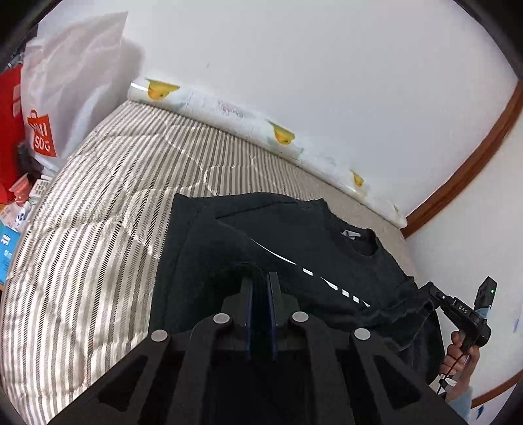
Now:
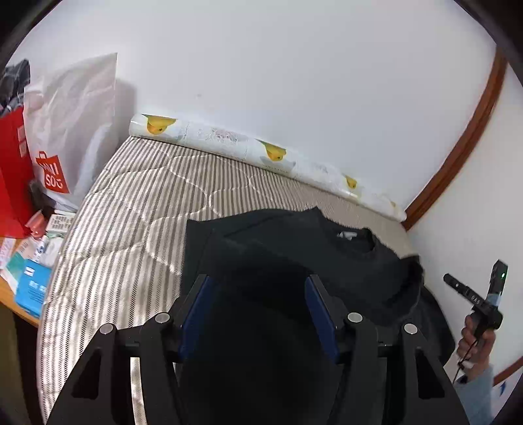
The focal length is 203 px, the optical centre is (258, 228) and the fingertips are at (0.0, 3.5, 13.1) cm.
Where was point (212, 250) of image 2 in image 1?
[199, 233]
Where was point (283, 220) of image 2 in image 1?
[284, 208]
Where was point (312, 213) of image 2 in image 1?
[317, 205]
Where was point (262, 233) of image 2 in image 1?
[260, 220]
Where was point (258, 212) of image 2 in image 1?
[258, 195]
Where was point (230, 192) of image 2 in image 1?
[230, 169]
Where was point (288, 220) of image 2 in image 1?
[290, 209]
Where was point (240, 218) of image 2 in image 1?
[237, 199]
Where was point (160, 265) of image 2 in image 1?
[136, 244]
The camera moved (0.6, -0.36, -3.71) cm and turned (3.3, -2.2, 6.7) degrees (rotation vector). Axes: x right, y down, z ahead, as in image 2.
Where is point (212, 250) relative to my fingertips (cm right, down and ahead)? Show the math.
Same point in image 1: (199, 233)
Lens distortion: small
Corrected for the turn = (199, 233) rotated by (-3.3, 2.2, -6.7) degrees = (209, 251)
Disparity in x = 209 - 212 = -3 px, too small to triangulate
Depth ≈ 20.4 cm
Right of the camera = (x - centre x) * depth / focal length = (212 - 258) * 20.4 / 203 = -4.6 cm
Down from the camera = (y - centre y) * depth / focal length = (250 - 228) * 20.4 / 203 = 2.2 cm
From the fingertips = (right, down, depth) - fingertips = (-4.6, 2.2, 20.4) - (0.0, 3.5, 13.1) = (-4.6, -1.3, 7.3) cm
Between the fingers? no
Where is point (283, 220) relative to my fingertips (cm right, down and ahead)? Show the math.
Same point in image 1: (284, 208)
Lens distortion: small
Corrected for the turn = (284, 208) rotated by (-3.3, 2.2, -6.7) degrees = (290, 216)
Disparity in x = 290 - 283 = 7 px, too small to triangulate
Depth ≈ 29.5 cm
Right of the camera = (x - centre x) * depth / focal length = (283 - 258) * 29.5 / 203 = 3.6 cm
Down from the camera = (y - centre y) * depth / focal length = (220 - 228) * 29.5 / 203 = -1.2 cm
From the fingertips = (right, down, depth) - fingertips = (3.6, -1.2, 29.5) - (0.0, 3.5, 13.1) = (3.6, -4.7, 16.4) cm
Between the fingers? no
